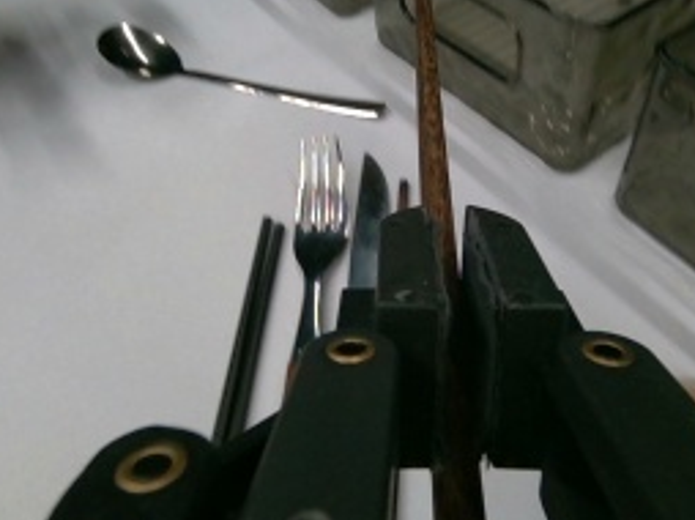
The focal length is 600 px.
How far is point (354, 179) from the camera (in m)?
0.280
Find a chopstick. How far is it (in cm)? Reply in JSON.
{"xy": [264, 272], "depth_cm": 24.8}
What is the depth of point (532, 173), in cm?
26.8
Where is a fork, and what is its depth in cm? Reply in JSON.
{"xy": [318, 217], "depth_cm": 26.2}
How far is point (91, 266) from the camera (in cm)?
26.2
